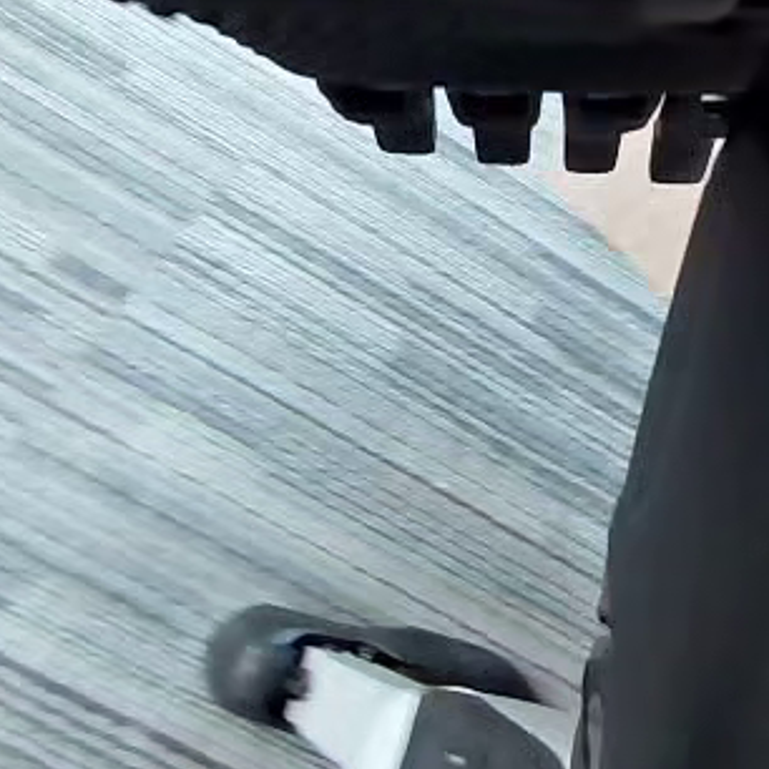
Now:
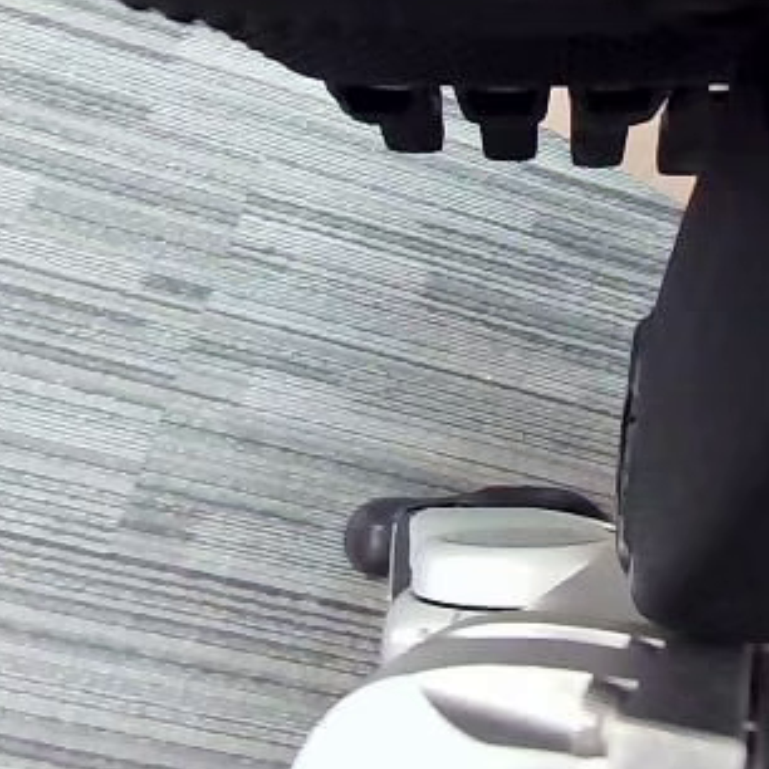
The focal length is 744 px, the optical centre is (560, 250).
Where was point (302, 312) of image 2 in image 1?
[238, 348]
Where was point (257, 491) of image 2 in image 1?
[112, 563]
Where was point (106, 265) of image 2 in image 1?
[13, 228]
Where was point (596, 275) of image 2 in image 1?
[593, 394]
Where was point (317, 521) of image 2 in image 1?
[177, 622]
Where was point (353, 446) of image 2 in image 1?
[250, 531]
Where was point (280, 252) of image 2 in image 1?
[232, 270]
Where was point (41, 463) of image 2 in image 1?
out of view
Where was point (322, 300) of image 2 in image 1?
[267, 339]
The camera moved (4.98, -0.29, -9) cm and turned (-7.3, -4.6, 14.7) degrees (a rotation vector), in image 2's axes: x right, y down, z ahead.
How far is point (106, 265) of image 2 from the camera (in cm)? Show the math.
In image 1: (13, 228)
Lens distortion: small
Without the rotation = (13, 228) rotated by (7.3, 4.6, -14.7) degrees = (99, 263)
Parallax in x = 99 - 106 = -7 px, too small to triangulate
Estimated depth ≈ 55.2 cm
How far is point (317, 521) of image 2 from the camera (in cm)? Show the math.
In image 1: (177, 622)
Lens distortion: small
Without the rotation = (177, 622) rotated by (7.3, 4.6, -14.7) degrees = (353, 570)
Parallax in y = 570 - 521 = 49 px
Pixels from centre = 570 - 250 = 320 px
Depth = (focal length × move down - pixels from centre × move ahead) / parallax = (744 × (-0.29) - 320 × (-9)) / 49 = (-215.76 - (-2880)) / 49 = 2664.24 / 49 = 54.4 cm
